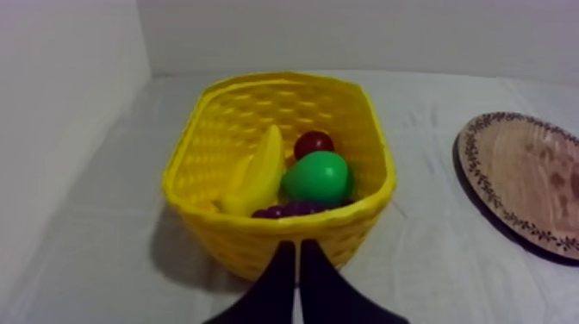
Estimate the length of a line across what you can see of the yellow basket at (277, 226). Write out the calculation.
Physical size: about 18.5 cm
Edge pixels: (163, 190), (392, 156)
Size in the image = sqrt((392 - 163)^2 + (190 - 156)^2) = 232 px
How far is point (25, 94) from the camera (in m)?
0.320
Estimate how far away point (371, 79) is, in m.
0.604
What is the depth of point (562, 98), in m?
0.534
